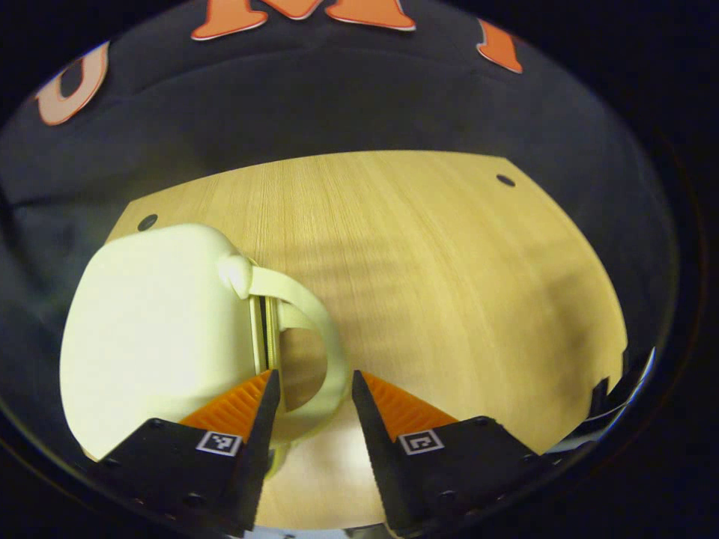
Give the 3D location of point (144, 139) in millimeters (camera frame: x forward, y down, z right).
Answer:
(264, -316, -415)

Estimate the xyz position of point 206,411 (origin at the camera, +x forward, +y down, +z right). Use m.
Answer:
(0.069, 0.070, -0.061)

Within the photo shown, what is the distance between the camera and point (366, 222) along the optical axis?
40.4 centimetres

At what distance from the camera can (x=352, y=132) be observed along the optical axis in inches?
17.15

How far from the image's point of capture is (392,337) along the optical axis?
27.5 cm

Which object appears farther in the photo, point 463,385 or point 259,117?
point 259,117

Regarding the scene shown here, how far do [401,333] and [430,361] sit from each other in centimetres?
5.3

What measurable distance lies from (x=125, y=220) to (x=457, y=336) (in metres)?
0.788

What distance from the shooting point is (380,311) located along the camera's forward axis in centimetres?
29.9

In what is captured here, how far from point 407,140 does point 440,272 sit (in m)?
0.372

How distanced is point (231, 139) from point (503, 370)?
2.069 feet

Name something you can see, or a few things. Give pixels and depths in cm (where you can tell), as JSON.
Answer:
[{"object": "small cream suitcase", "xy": [157, 329]}, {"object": "wooden table", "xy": [434, 262], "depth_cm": 34.7}]

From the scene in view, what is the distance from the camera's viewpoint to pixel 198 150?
0.352 meters

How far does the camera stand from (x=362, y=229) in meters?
0.394

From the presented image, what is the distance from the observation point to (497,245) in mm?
366

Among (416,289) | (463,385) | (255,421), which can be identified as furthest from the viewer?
(416,289)

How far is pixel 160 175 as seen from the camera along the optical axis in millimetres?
362

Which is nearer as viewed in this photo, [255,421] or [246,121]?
[255,421]
